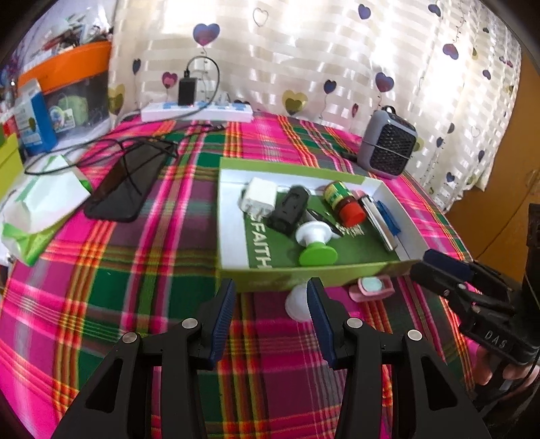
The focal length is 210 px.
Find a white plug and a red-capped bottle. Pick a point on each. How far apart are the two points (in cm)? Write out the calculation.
White plug: pixel (258, 198), depth ≈ 20.7 cm
Red-capped bottle: pixel (344, 204), depth ≈ 22.6 cm
Difference across the image ≈ 9.7 cm
Depth difference = 22.6 − 20.7 = 1.9 cm
Total distance = √(difference across the image² + depth difference²) = √(9.7² + 1.9²) = 9.9 cm
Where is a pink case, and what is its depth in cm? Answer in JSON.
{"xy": [371, 286], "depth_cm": 16.2}
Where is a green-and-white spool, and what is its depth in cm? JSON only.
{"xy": [315, 246], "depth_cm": 16.5}
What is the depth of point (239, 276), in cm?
13.6
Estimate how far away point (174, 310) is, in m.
0.14
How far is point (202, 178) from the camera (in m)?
0.24
